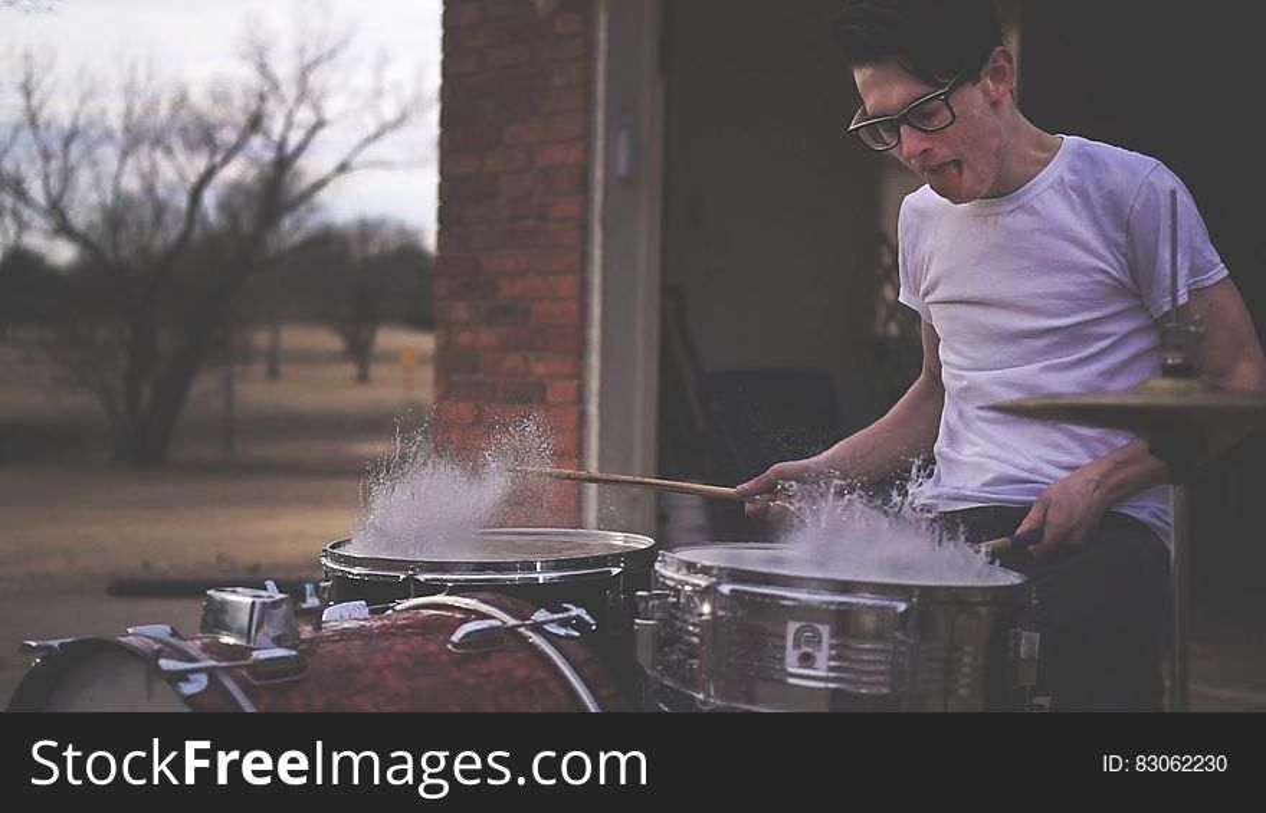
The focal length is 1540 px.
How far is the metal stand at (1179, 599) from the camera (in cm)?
200.8
